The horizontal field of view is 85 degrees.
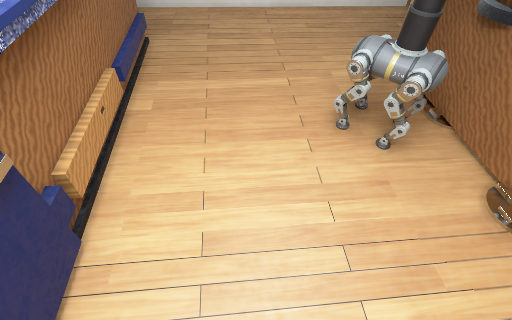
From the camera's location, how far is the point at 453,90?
195.6 centimetres

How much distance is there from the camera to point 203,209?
4.993 feet

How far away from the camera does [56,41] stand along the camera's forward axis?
1.316m

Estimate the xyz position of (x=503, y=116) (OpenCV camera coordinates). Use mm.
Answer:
(1412, -248, 1610)

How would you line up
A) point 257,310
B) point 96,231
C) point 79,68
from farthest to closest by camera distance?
point 79,68, point 96,231, point 257,310

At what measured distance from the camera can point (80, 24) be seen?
60.85 inches

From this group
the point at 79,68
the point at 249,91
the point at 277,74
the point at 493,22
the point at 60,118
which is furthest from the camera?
the point at 277,74

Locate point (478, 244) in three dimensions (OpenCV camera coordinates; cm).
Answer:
(112.7, 42.8, 142.9)

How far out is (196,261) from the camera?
1.327 m

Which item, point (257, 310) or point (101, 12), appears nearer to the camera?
point (257, 310)

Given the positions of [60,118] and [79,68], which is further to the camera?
[79,68]

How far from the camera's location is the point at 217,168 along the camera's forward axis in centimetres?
172.3

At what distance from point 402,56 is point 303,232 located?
1126mm

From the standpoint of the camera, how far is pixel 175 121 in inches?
79.25

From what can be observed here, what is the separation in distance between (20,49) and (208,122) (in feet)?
3.616

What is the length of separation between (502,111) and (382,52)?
0.761 meters

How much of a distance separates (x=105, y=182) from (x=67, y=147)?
0.347 m

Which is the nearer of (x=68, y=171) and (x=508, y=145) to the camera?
(x=68, y=171)

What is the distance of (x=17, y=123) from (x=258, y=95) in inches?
61.50

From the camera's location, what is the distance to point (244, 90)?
2.304 metres

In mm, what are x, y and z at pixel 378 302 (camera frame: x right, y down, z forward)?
(533, 620, 1227)

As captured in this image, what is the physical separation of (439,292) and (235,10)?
136.57 inches

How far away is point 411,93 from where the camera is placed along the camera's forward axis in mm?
1519
